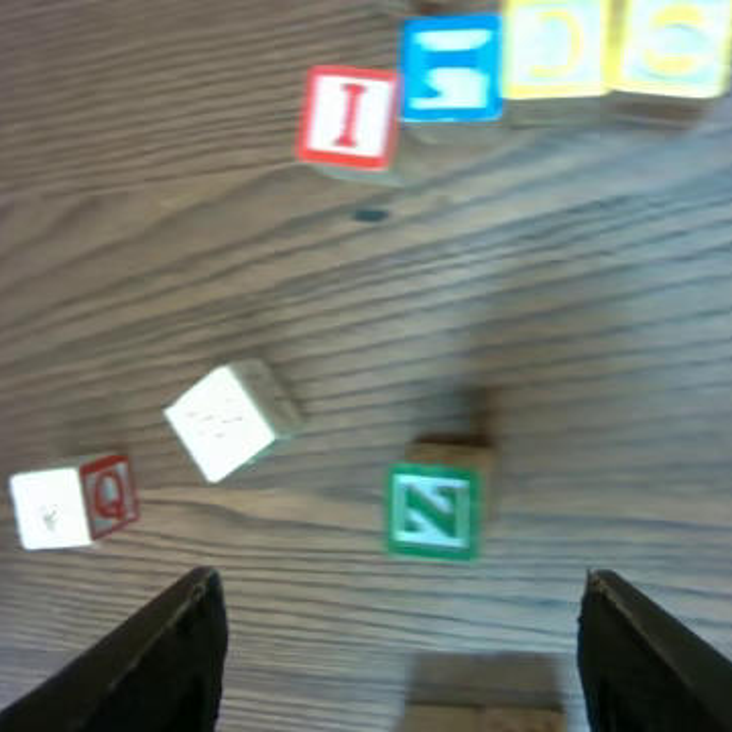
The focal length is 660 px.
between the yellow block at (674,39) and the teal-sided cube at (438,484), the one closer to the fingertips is the teal-sided cube.
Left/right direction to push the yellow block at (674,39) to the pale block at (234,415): left.
